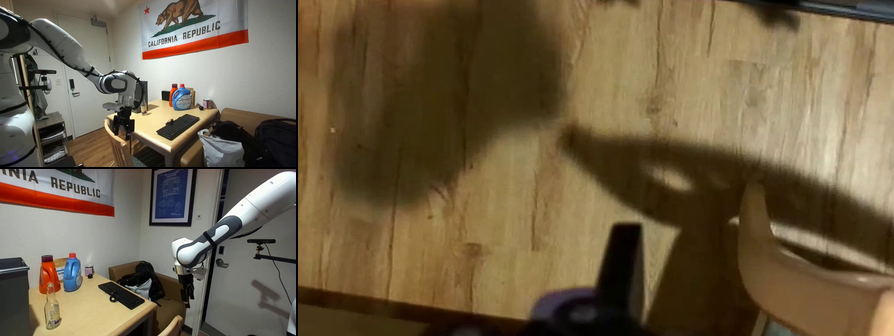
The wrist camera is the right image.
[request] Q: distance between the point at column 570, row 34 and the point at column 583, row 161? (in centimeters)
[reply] Roughly 21.7 centimeters in a straight line.
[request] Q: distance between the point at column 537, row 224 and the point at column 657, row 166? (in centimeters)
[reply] Roughly 23.2 centimeters in a straight line.
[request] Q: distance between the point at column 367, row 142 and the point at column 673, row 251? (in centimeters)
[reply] Roughly 56.7 centimeters in a straight line.
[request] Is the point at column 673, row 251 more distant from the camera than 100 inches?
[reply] no
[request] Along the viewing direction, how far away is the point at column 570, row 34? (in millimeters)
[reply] The point at column 570, row 34 sits about 1151 millimeters away.
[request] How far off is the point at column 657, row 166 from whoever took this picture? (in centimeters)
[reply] Looks like 113.5 centimeters.
